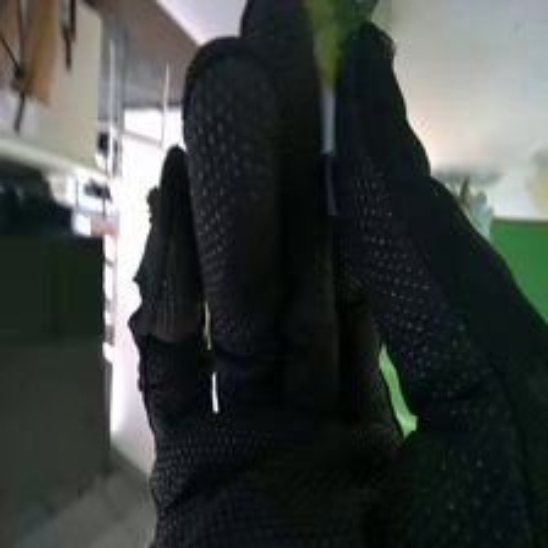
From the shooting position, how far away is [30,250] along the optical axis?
1.977 feet

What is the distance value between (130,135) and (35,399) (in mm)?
2175

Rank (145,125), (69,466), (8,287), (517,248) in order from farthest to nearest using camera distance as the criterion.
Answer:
(145,125), (517,248), (69,466), (8,287)

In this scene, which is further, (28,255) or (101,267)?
(101,267)

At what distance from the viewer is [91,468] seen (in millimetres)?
757

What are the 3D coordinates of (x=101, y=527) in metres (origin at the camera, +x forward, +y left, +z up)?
(2.896, 1.853, -1.519)

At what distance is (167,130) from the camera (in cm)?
314.4

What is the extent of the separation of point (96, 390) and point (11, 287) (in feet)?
0.827

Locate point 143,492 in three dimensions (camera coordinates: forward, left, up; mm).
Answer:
(3238, 1576, -1467)

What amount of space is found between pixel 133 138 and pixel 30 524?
99.01 inches

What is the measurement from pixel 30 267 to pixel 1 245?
5.8 centimetres

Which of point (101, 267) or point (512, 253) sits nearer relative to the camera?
point (101, 267)

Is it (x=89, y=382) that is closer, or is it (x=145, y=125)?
(x=89, y=382)

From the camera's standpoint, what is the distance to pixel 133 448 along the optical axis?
3.312 meters

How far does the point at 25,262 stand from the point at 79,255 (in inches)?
4.40

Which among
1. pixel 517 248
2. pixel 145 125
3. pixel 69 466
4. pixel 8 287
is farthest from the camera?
pixel 145 125

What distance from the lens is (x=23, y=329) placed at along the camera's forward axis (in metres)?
0.592

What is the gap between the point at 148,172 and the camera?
3.078 meters

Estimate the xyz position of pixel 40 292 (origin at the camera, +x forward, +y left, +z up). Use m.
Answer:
(0.621, 0.536, -0.026)

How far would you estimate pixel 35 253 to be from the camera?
24.09 inches

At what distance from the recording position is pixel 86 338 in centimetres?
71.4

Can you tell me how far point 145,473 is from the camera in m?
3.245

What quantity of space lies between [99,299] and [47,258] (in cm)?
13.1
